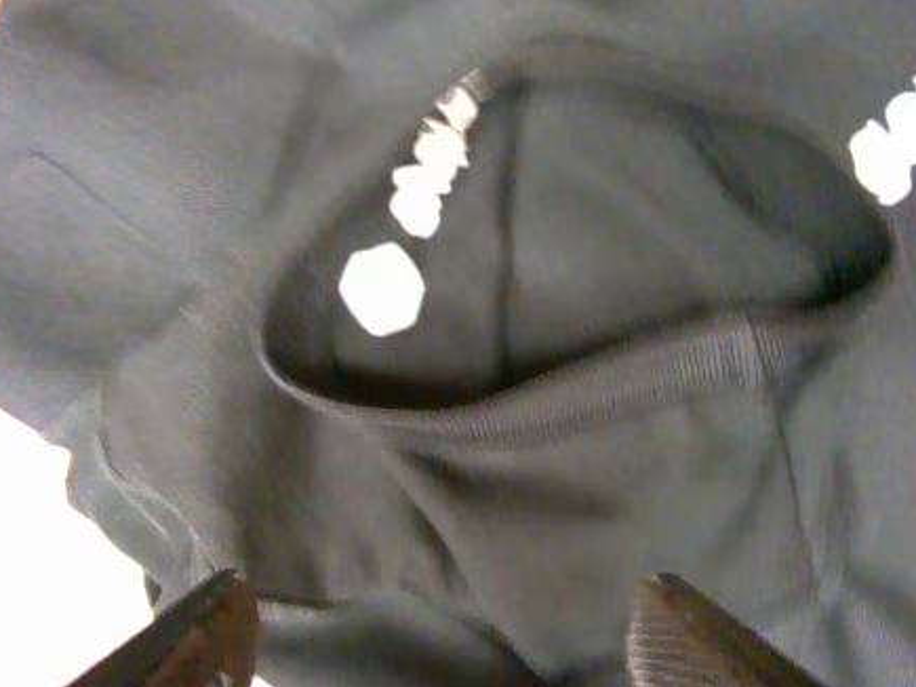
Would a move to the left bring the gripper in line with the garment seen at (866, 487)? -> No
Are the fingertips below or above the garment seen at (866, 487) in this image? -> Below
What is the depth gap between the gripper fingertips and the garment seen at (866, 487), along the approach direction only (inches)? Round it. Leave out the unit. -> 2
